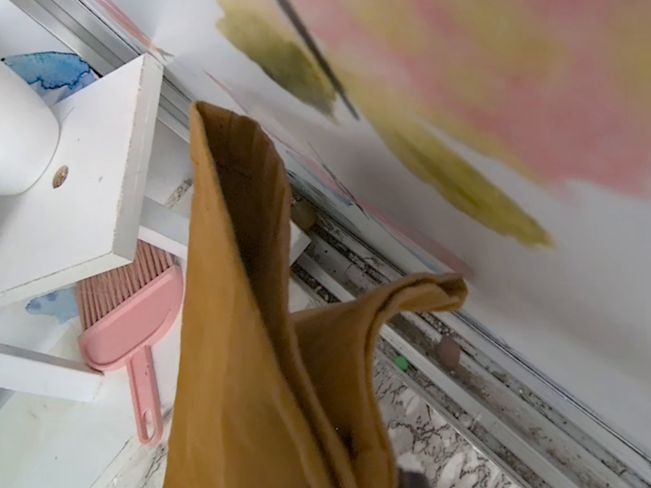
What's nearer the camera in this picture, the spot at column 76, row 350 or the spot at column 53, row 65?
the spot at column 53, row 65
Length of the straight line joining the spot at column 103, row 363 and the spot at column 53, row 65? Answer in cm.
25 centimetres
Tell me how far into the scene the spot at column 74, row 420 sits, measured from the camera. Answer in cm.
49 centimetres
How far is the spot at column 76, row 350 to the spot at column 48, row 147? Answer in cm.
21 centimetres
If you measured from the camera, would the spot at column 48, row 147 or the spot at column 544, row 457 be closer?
the spot at column 544, row 457
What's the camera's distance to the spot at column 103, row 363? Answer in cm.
49 centimetres
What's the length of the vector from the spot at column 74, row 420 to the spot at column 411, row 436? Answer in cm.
31 centimetres
